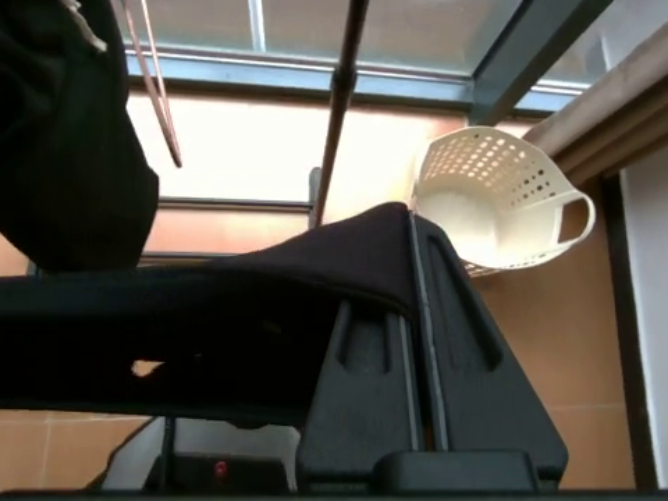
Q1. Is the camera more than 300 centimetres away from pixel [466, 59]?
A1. no

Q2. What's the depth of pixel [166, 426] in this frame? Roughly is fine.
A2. 95 centimetres

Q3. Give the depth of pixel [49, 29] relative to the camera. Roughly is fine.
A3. 44 centimetres

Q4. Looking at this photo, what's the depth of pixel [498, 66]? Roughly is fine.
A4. 124 centimetres

